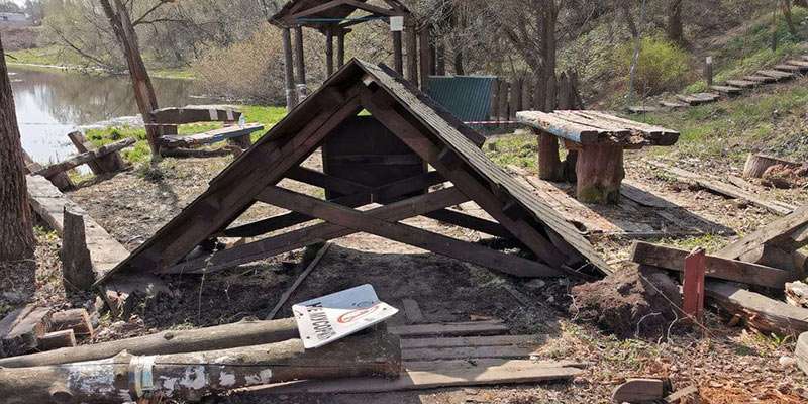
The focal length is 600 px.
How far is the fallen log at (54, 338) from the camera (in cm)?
399.2
